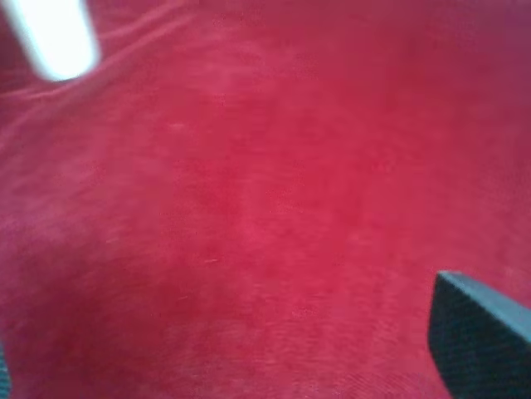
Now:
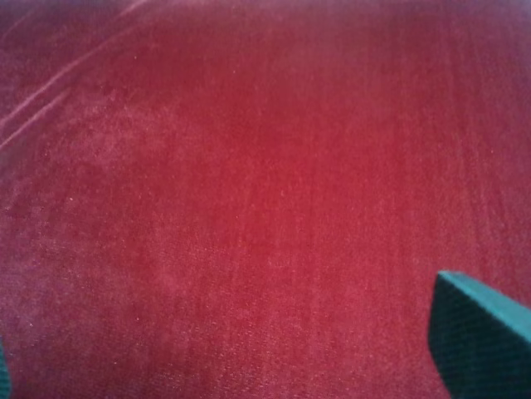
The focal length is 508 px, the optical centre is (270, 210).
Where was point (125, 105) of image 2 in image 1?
[249, 39]
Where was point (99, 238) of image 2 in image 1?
[192, 172]
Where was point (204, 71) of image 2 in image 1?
[335, 18]
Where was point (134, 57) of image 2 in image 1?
out of view
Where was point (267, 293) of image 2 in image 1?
[345, 270]
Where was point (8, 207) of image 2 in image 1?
[114, 119]
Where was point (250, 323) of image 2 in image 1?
[321, 297]
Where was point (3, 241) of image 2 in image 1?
[104, 152]
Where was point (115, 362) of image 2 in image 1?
[183, 297]
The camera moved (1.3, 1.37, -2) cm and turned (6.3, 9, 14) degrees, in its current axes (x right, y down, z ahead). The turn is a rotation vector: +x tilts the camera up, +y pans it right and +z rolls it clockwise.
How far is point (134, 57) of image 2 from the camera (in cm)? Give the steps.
Same point in image 1: out of view, so can't triangulate
Depth ≈ 53.8 cm
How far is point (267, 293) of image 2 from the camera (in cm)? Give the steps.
Same point in image 1: (345, 270)
Lens distortion: small
Without the rotation = (345, 270) rotated by (-6.3, -9, -14) degrees = (285, 316)
Disparity in y = 316 - 293 = 23 px
Pixels from centre = 316 - 210 = 106 px
Depth = (focal length × move down - pixels from centre × move ahead) / disparity = (508 × 1.37 - 106 × (-2)) / 23 = (695.96 - (-212)) / 23 = 907.96 / 23 = 39.5 cm
